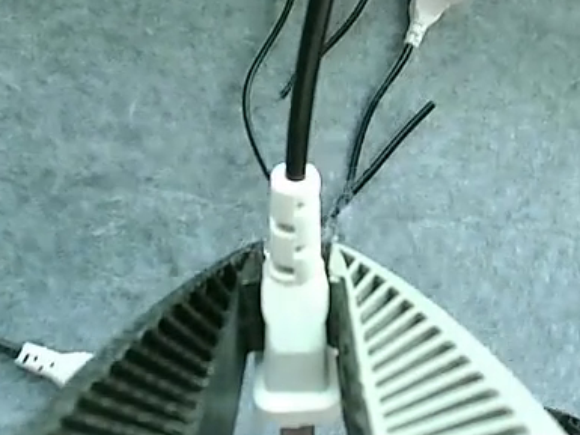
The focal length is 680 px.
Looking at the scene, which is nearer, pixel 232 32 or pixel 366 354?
pixel 366 354

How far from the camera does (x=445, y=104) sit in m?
0.413

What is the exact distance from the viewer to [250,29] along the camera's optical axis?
0.361 meters

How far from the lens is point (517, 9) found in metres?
0.446

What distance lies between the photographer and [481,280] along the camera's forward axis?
1.358 feet

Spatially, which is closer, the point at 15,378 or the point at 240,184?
the point at 15,378

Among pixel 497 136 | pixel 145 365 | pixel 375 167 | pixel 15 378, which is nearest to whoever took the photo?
pixel 145 365

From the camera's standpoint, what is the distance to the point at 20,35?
31.2 centimetres

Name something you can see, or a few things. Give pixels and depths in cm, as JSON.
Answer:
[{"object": "white connector", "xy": [291, 334], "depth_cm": 12.1}]

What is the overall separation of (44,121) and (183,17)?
0.088 meters

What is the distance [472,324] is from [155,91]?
228mm

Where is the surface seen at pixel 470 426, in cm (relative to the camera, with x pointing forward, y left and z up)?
(8.7, -2.3, -2.6)

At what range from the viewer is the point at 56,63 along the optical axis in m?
0.318

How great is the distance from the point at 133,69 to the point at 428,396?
277mm

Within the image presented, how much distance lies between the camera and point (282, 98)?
0.366 m

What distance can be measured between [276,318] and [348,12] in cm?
30.3

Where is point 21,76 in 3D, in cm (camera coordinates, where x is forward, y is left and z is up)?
(31.1, 12.2, 6.5)

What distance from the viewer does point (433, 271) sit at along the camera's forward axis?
399mm
